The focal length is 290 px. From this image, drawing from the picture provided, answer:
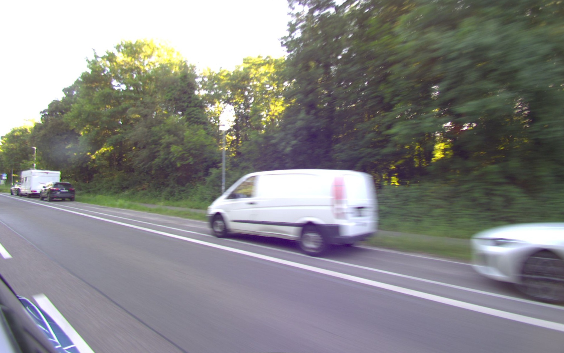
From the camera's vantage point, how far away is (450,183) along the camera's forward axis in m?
12.9

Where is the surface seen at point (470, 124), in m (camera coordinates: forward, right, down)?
(11.40, 7.51, -1.93)

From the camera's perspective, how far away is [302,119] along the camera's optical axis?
50.2ft

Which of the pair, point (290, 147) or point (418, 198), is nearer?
point (418, 198)

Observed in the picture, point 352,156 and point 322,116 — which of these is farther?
point 322,116

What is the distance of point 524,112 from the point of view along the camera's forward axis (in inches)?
385

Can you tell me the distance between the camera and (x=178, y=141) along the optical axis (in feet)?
75.3

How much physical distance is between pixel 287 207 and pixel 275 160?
421 inches

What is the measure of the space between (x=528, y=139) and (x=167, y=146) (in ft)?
72.0

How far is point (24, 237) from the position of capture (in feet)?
26.1

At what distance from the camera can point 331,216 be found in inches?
234

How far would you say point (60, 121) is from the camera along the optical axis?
122 feet

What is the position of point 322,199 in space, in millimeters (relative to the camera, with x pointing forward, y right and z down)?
(6111, 933, 485)

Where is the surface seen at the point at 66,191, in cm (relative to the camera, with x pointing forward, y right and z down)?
(2437, -1757, 129)

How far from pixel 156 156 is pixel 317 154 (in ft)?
51.5

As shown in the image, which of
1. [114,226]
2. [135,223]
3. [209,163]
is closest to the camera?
[114,226]

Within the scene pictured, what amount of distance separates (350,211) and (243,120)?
93.5ft

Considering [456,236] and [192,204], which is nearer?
[456,236]

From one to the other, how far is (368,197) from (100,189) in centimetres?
3621

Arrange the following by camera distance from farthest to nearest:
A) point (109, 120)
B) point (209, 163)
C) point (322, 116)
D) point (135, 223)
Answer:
1. point (109, 120)
2. point (209, 163)
3. point (322, 116)
4. point (135, 223)

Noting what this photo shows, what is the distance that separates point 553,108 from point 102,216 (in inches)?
717

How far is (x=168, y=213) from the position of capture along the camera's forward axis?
15620 millimetres

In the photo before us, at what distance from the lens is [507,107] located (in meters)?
8.43
